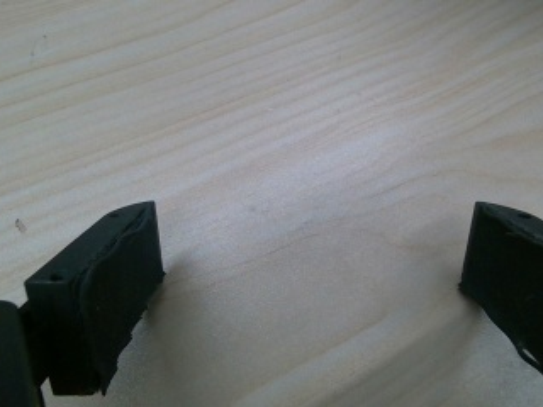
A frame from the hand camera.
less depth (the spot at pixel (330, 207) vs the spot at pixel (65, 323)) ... The spot at pixel (65, 323).
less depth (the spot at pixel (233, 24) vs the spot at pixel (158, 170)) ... The spot at pixel (158, 170).
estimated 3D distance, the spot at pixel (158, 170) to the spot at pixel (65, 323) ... 6.6 cm.
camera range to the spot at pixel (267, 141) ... 12.5 cm.
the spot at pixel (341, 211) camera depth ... 11.1 cm.
